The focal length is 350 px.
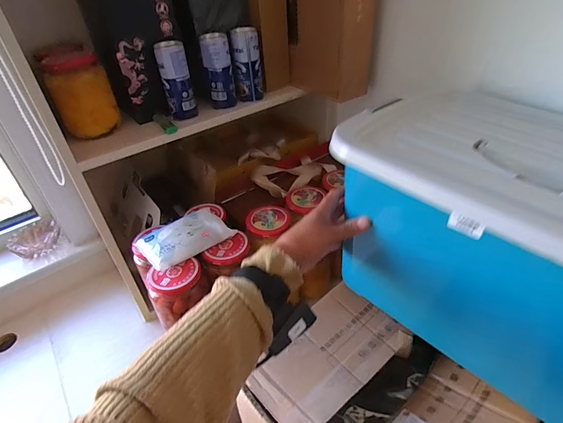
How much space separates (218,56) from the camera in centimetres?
64.3

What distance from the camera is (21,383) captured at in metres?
0.837

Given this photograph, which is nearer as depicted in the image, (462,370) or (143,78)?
(462,370)

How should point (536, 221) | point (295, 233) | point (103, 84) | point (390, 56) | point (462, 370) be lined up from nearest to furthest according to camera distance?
point (536, 221)
point (295, 233)
point (462, 370)
point (103, 84)
point (390, 56)

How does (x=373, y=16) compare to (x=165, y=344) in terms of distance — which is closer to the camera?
(x=165, y=344)

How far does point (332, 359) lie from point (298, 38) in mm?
600

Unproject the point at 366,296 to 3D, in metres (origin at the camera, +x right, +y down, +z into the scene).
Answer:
(0.134, 0.133, 0.550)

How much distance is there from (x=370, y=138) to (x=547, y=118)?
0.258 m

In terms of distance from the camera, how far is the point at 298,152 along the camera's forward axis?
2.844 ft

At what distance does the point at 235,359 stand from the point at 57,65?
21.54 inches

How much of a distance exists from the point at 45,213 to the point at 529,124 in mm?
1008

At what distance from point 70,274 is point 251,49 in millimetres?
684

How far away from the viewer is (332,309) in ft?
1.836

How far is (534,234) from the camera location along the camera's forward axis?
12.44 inches

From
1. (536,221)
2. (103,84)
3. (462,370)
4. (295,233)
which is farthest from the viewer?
(103,84)

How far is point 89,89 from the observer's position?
23.34 inches

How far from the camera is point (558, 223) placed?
0.318 metres

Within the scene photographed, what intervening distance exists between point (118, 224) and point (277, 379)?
0.557 m

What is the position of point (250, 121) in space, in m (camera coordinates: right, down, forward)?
(-0.090, -0.258, 1.006)

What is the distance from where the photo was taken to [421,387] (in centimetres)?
51.0

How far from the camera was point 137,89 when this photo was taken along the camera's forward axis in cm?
63.6

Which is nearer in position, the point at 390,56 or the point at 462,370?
the point at 462,370

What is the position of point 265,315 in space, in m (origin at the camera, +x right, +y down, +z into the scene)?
(-0.016, 0.105, 0.353)
